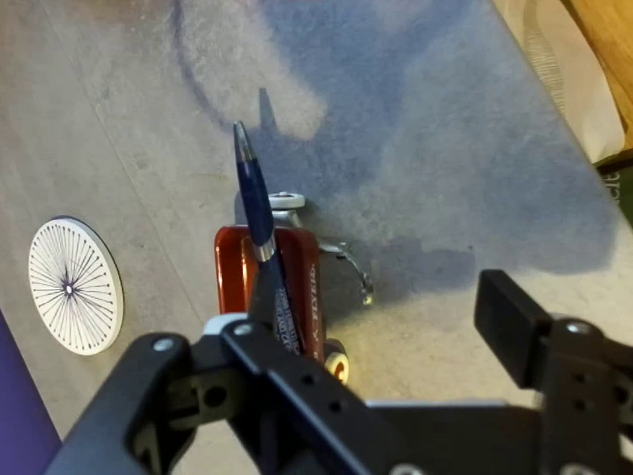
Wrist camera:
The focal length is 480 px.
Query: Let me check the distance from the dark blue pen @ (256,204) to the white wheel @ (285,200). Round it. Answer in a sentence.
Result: The distance is about 4 cm.
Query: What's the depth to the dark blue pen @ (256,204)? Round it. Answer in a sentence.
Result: The camera is 20 cm from the dark blue pen @ (256,204).
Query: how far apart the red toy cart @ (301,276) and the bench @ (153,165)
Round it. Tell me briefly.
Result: roughly 14 cm
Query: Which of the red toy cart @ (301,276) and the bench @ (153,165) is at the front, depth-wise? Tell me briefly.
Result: The red toy cart, it seems.
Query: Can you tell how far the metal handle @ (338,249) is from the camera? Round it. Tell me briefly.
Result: Looks like 24 cm.
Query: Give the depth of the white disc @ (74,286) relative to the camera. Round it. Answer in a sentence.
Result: The camera is 35 cm from the white disc @ (74,286).
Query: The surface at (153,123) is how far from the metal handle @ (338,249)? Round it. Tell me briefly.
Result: Approximately 14 cm.
